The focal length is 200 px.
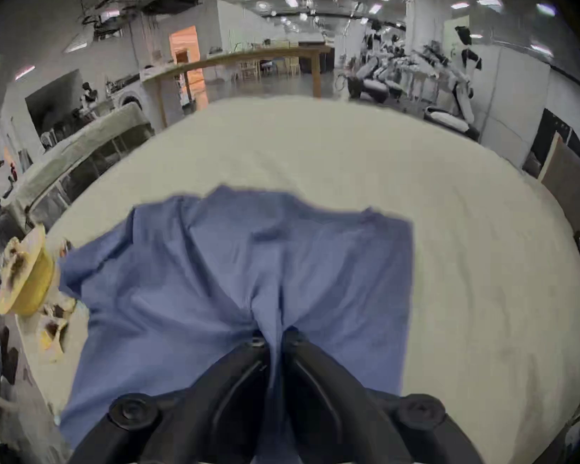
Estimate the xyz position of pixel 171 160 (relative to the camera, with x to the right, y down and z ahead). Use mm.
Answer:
(-270, -168, 391)

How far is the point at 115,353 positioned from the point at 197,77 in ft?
25.225

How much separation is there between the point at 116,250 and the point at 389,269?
29.2 centimetres

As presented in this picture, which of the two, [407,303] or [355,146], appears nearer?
[407,303]

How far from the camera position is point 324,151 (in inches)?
14.90

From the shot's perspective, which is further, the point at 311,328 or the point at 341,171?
the point at 341,171

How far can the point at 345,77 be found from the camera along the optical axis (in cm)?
273.5

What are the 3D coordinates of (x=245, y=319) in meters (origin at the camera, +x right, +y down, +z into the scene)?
(-0.030, 0.061, 0.128)

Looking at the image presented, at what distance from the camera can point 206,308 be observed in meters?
0.135

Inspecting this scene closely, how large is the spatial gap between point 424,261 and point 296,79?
21.371ft

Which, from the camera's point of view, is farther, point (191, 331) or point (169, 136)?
point (169, 136)

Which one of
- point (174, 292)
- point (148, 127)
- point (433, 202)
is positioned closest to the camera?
point (174, 292)

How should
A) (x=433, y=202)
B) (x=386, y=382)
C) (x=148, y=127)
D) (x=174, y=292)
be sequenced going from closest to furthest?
(x=386, y=382) < (x=174, y=292) < (x=433, y=202) < (x=148, y=127)

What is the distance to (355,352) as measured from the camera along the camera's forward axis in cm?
12.2

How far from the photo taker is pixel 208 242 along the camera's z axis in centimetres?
16.8

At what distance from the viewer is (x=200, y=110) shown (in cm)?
73.7

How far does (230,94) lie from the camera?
3.776 m

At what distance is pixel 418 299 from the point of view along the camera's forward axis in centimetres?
16.6

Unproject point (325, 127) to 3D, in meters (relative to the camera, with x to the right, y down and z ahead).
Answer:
(0.096, -0.274, 0.481)

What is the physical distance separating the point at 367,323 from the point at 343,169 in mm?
264

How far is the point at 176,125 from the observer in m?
0.617

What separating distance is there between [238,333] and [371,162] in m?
0.359

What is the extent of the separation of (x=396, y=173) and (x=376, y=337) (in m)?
0.302
